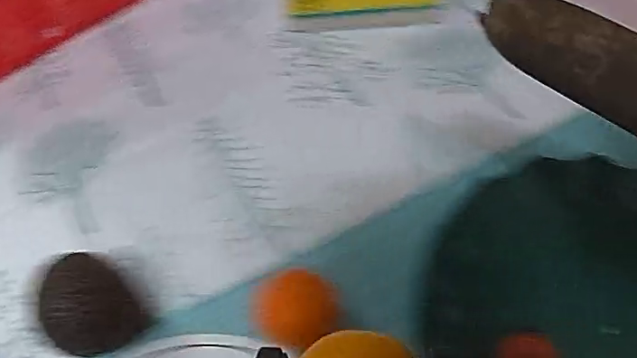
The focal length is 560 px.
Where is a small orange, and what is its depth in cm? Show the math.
Position in the image: (295, 305)
Endpoints: (260, 331), (329, 283)
Span in the image = sqrt((329 - 260)^2 + (331 - 283)^2) = 84 px
Physical span ≈ 4.5 cm
Depth = focal length * physical span / span in the image = 560 * 4.5 / 84 = 30.0 cm
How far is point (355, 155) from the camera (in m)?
0.391
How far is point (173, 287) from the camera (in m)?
0.333
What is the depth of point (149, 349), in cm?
31.0
